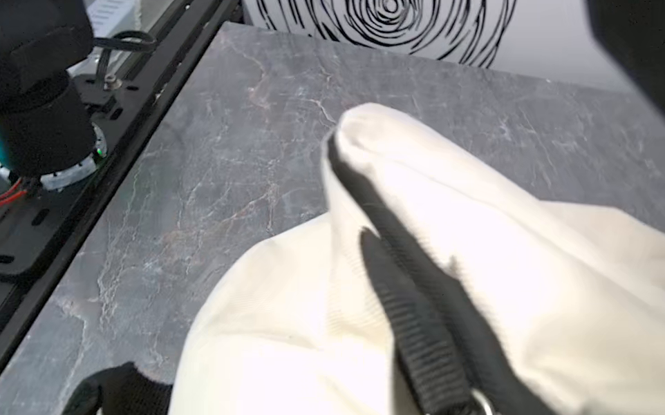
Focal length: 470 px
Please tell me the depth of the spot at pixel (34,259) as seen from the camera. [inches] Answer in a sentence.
The spot at pixel (34,259) sits about 13.3 inches away.
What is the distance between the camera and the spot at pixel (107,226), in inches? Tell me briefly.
Maybe 14.6 inches.
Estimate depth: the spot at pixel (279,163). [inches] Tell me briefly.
16.5 inches or so.
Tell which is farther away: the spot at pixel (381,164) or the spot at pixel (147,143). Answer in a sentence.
I think the spot at pixel (147,143).
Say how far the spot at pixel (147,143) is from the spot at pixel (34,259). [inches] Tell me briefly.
Just about 5.1 inches.
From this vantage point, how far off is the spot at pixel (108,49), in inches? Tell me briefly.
Looks like 16.5 inches.
